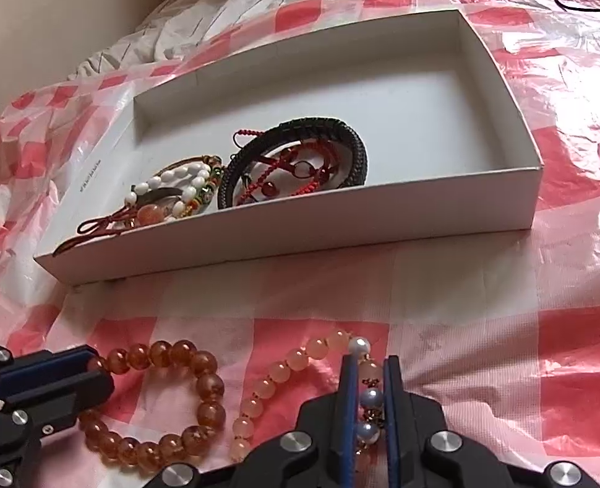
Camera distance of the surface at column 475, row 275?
I'd estimate 0.136 m.
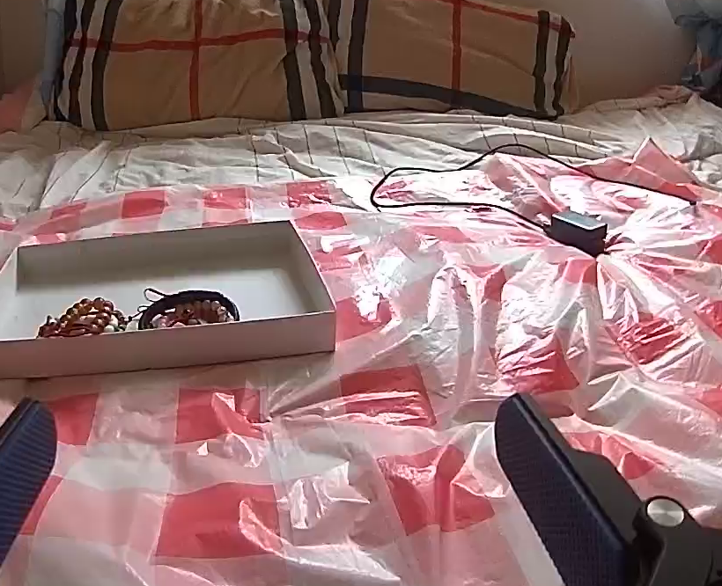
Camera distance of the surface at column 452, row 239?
I'd estimate 0.546 m.
